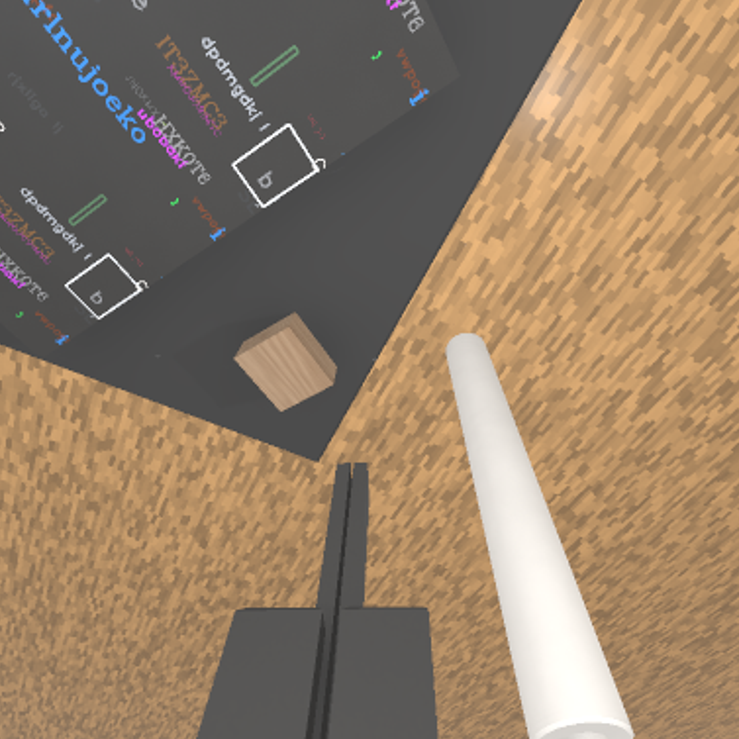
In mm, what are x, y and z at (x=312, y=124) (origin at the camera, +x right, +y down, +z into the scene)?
(-20, -90, 167)

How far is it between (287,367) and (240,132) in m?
0.102

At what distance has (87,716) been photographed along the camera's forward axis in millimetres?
1972

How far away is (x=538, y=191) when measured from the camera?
2.796 ft

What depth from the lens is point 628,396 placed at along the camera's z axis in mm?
1081

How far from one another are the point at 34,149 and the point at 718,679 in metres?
2.437

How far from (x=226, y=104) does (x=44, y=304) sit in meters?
0.121

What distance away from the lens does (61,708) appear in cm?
194.3

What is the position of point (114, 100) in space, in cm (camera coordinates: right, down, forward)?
(-9.0, -9.6, 16.7)

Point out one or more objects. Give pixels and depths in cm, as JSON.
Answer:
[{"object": "block", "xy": [287, 363], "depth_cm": 22.3}]

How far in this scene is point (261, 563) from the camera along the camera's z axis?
1441 mm

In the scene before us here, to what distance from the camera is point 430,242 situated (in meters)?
0.207

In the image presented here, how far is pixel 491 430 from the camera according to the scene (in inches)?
28.45

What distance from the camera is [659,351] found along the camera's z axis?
3.333 ft
